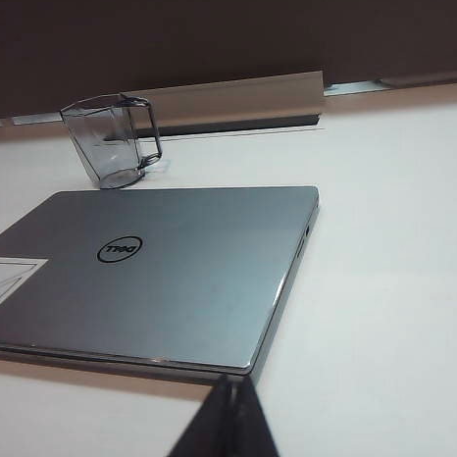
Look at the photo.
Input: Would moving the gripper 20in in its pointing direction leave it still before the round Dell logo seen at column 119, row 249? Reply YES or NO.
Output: NO
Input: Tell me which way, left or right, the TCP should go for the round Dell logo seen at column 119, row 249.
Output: left
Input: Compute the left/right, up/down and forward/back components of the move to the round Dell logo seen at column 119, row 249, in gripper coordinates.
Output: left 5.5in / down 5.9in / forward 10.4in
